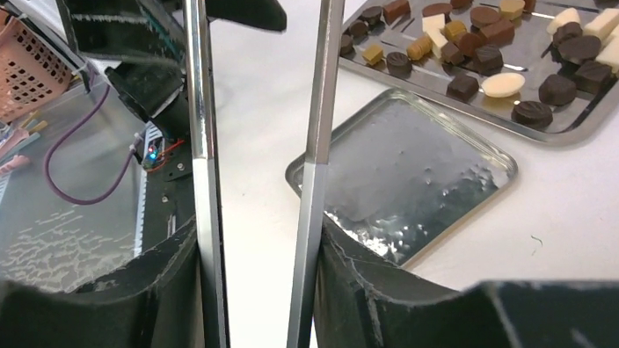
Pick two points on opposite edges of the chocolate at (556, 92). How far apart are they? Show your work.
True span ~ 2.9 cm
Edges: (553, 104), (562, 77)
Span in the image = sqrt((562 - 553)**2 + (104 - 77)**2) = 28 px
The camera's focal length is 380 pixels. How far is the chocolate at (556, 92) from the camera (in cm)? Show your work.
Depth = focal length * true span / span in the image = 380 * 2.9 / 28 = 39.4 cm
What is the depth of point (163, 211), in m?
0.531
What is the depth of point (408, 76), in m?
0.489
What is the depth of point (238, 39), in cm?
69.6
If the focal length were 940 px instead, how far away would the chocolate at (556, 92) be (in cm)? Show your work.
Depth = focal length * true span / span in the image = 940 * 2.9 / 28 = 97.4 cm
